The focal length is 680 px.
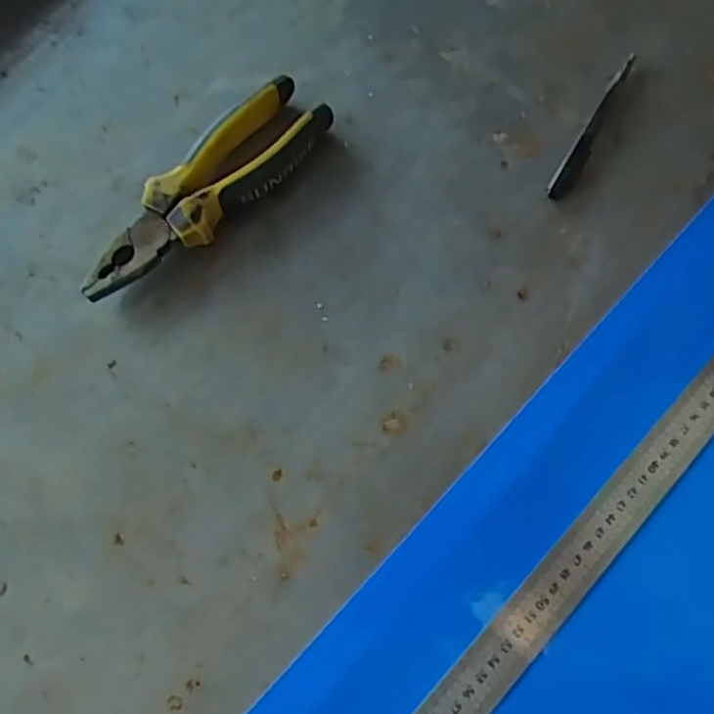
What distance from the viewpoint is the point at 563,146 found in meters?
0.456

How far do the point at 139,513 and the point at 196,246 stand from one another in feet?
0.540

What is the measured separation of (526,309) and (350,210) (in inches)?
5.11

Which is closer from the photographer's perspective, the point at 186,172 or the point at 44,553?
the point at 44,553

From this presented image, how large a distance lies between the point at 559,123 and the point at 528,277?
118 millimetres

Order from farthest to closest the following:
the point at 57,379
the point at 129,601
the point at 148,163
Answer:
the point at 148,163
the point at 57,379
the point at 129,601

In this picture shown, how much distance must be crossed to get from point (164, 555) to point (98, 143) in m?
0.274

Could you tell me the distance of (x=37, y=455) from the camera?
393 millimetres

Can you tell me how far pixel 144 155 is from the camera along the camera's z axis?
1.493 feet

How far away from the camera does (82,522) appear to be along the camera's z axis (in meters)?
0.381

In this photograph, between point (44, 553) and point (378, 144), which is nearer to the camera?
point (44, 553)

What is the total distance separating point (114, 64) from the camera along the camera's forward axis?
0.478 m

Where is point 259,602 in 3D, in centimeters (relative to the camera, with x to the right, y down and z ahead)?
(-5.2, 13.1, 36.5)

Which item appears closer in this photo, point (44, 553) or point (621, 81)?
point (44, 553)

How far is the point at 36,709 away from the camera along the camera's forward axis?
350 millimetres

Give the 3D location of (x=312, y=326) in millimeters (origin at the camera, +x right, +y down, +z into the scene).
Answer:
(-27, -19, 418)

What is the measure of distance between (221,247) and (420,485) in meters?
0.191

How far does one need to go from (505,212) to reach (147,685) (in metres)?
0.345

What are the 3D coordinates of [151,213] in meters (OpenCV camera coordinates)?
(-0.127, -0.088, 0.421)

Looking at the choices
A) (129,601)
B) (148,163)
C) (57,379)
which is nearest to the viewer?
(129,601)

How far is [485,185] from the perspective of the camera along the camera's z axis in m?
0.448

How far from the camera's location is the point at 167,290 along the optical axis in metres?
0.427

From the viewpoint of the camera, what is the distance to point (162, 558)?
1.227 feet
